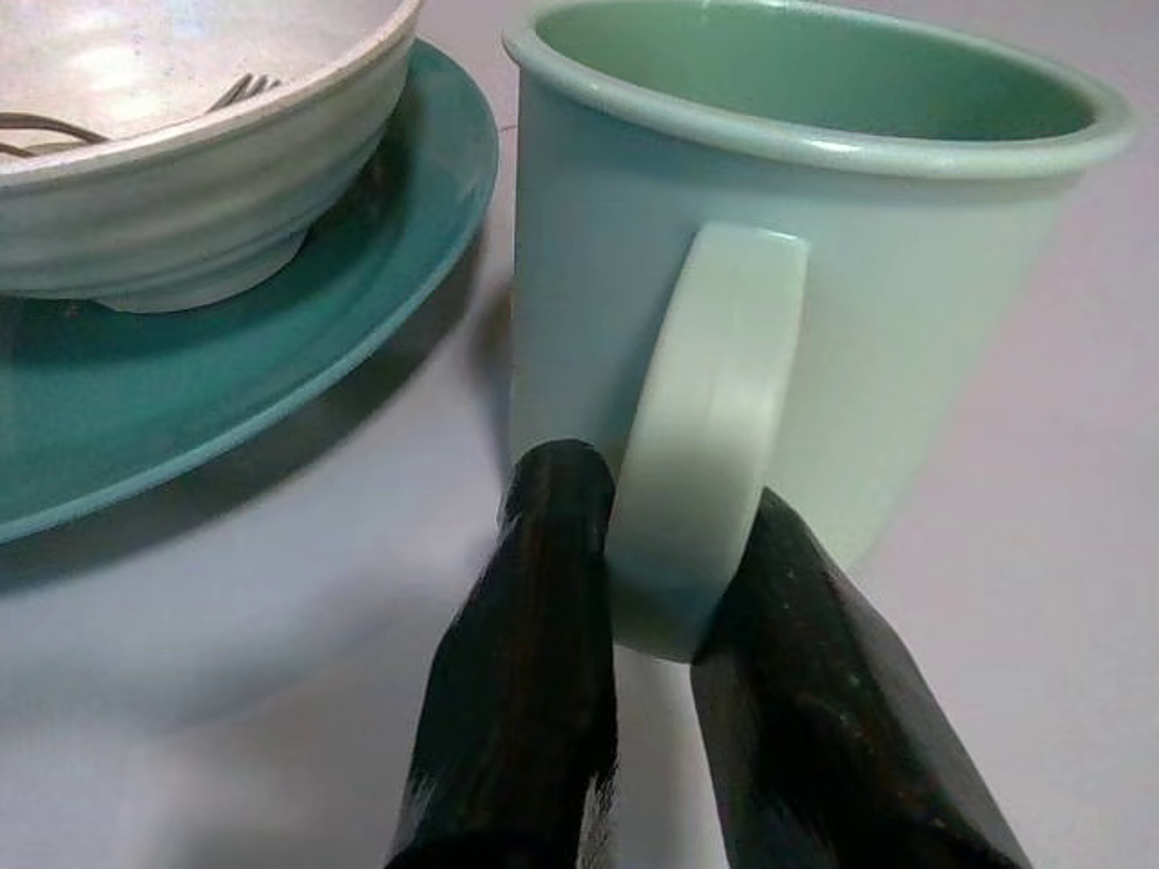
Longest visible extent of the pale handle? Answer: 4.7 cm
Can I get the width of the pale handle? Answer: 1.3 cm
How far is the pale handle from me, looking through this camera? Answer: 6.9 cm
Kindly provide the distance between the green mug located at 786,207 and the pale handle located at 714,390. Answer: 2.6 cm
